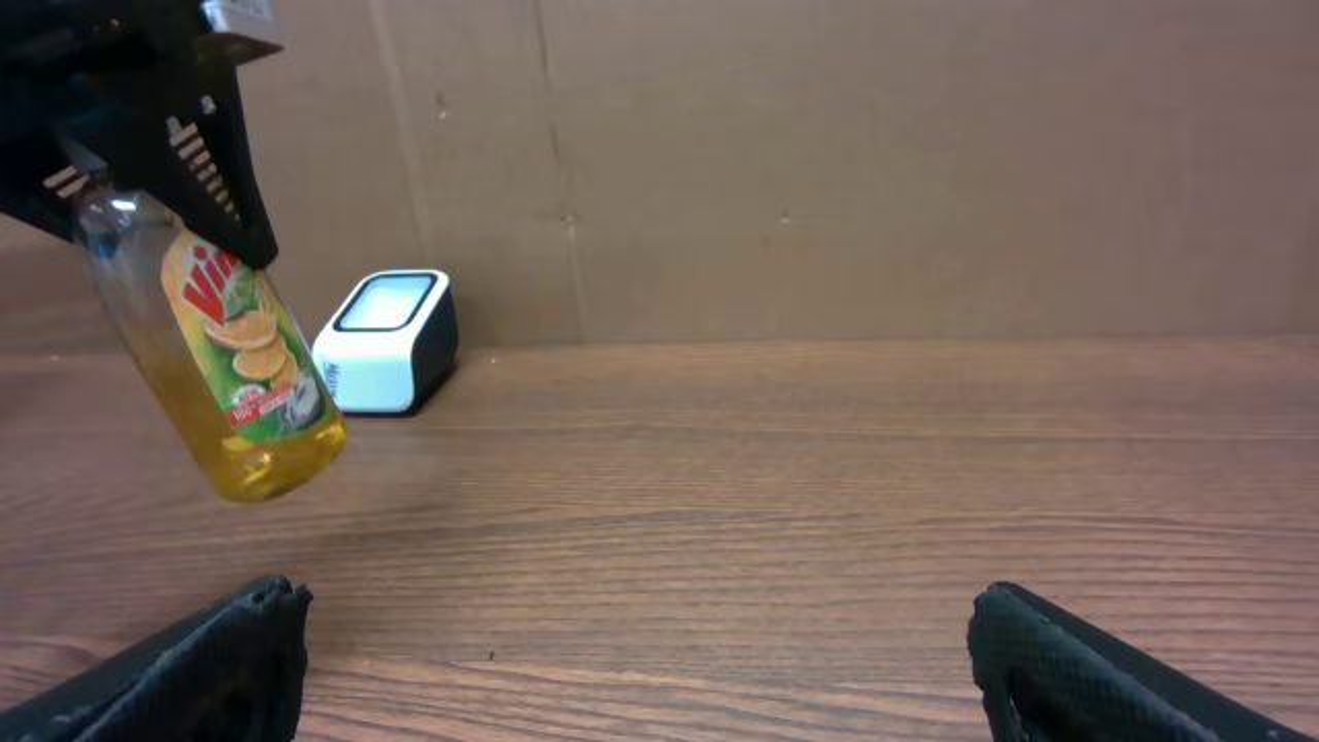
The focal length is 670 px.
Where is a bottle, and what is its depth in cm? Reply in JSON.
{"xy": [203, 320], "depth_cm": 25.3}
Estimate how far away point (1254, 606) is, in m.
0.312
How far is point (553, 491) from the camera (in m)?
0.438
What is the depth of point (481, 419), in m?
0.534
